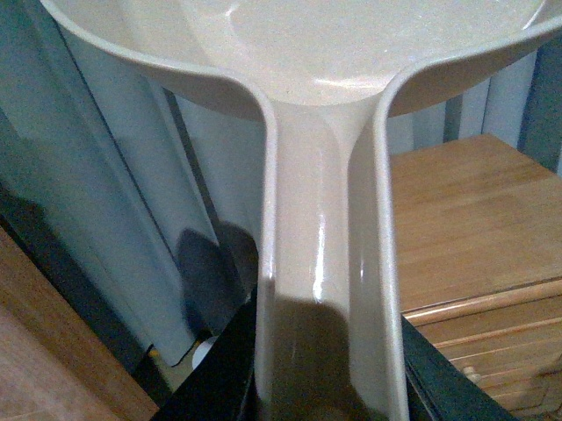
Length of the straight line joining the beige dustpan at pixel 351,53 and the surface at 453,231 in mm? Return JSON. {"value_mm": 450}
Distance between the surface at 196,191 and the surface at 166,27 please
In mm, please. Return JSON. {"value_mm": 625}
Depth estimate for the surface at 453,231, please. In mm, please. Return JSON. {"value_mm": 529}
